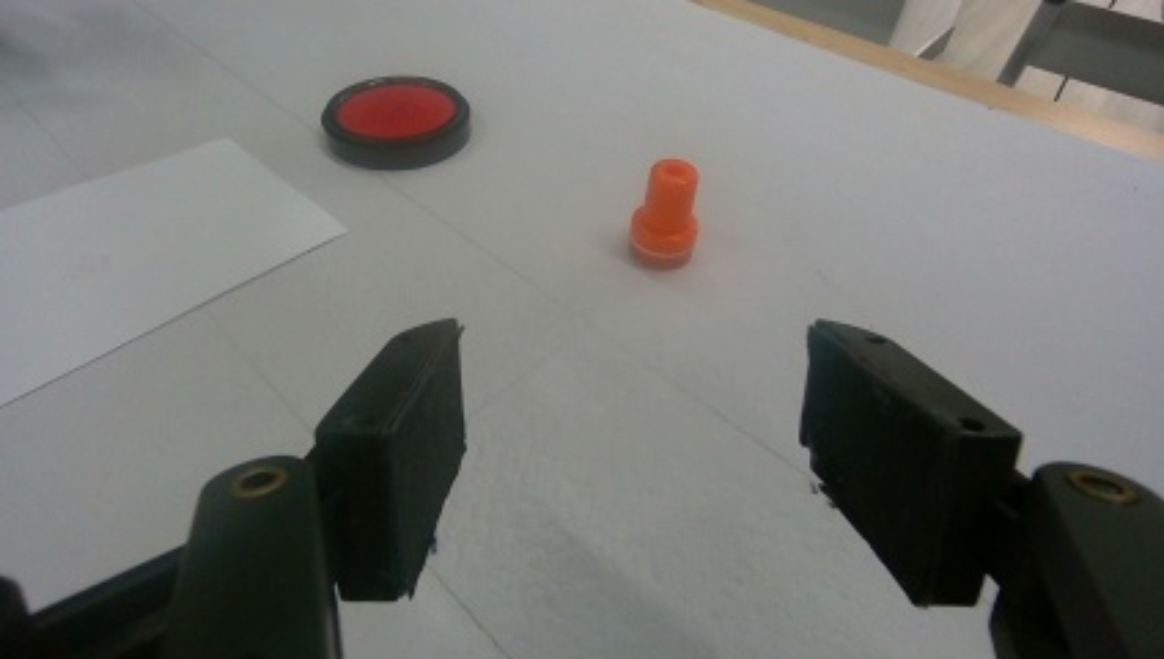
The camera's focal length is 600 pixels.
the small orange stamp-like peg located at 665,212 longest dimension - 4.0 centimeters
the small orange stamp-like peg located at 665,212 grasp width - 2.3 centimeters
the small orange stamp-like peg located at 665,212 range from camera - 21.9 centimeters
